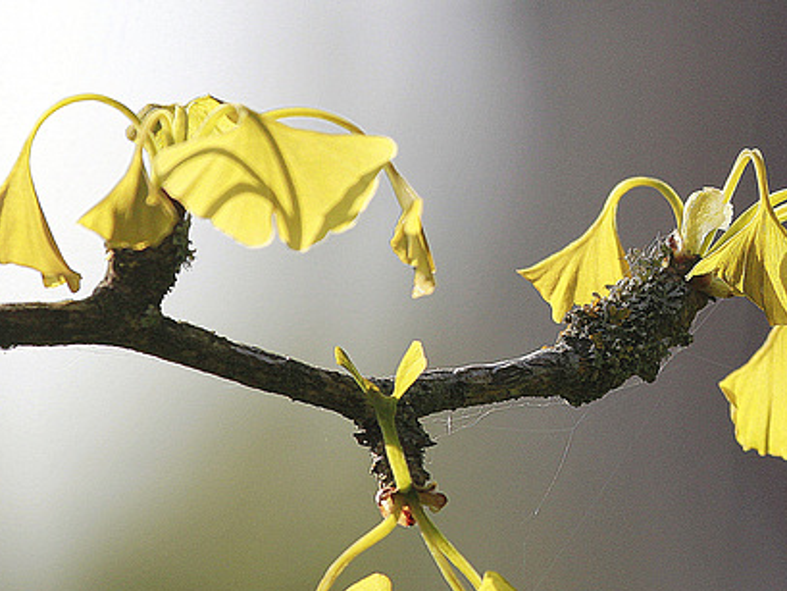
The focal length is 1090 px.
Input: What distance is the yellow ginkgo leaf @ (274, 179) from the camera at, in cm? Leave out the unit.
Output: 17.4
